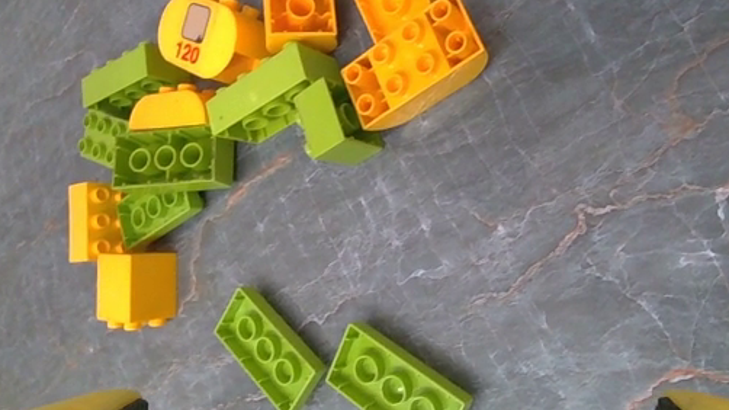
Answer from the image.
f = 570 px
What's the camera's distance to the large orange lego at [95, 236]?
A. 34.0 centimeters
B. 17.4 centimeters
A. 34.0 centimeters
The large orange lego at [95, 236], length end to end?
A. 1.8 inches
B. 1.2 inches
A. 1.8 inches
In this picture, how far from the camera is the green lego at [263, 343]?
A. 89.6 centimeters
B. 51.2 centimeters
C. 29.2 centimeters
C. 29.2 centimeters
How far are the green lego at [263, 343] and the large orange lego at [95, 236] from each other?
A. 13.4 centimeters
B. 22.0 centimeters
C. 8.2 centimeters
A. 13.4 centimeters
